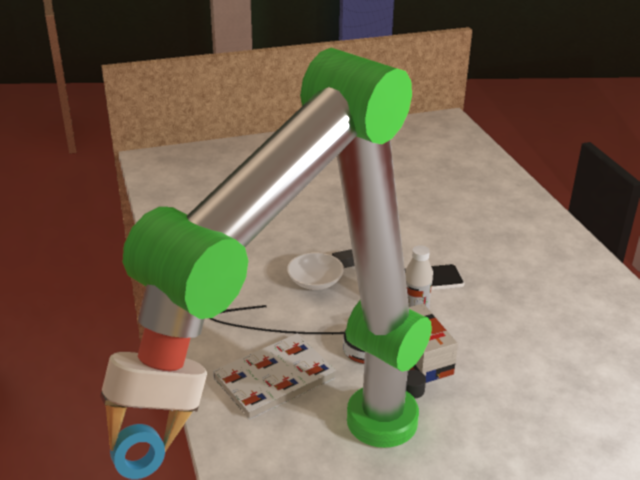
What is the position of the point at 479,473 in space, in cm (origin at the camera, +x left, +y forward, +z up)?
(-23.9, 127.6, -35.0)

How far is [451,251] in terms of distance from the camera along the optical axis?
176.6cm

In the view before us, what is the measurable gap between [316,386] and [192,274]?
0.664 meters

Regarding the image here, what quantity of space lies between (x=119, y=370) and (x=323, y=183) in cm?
119.7

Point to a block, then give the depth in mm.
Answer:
[345,258], 1700 mm

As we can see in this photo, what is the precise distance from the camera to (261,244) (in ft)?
5.841

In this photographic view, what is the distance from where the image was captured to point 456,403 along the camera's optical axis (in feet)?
4.587

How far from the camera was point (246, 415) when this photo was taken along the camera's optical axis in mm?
1369

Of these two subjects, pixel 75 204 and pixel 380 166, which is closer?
pixel 380 166

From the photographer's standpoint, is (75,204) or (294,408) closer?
(294,408)

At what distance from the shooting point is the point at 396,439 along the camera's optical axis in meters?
1.306

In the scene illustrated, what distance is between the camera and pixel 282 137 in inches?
35.46

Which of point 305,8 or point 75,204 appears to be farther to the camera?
point 305,8

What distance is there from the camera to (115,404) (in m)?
0.861

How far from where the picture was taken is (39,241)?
10.949 feet

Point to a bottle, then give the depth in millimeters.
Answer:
(419, 277), 1504 millimeters

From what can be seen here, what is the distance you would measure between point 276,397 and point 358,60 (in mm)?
642

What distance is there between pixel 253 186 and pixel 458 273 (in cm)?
89.4

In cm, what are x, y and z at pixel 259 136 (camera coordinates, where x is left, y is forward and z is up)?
(15.6, 219.4, 26.7)
